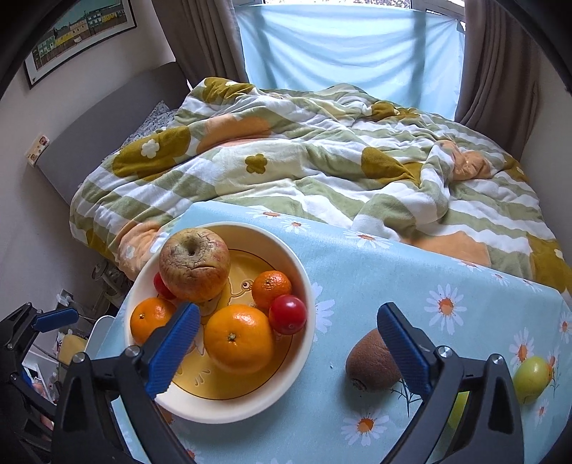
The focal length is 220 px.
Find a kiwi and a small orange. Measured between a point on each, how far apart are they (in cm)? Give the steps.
Kiwi: at (372, 369), depth ≈ 13.3 cm
Small orange: at (272, 284), depth ≈ 17.9 cm
Gap across the image ≈ 9.4 cm
Depth gap = 17.9 - 13.3 = 4.6 cm
Distance = √(gap across the image² + depth gap²) = √(9.4² + 4.6²) = 10.5 cm
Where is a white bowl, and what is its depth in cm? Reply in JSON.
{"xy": [245, 237], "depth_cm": 22.5}
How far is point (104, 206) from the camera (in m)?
0.584
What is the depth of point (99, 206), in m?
0.584
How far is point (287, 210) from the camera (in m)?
0.451
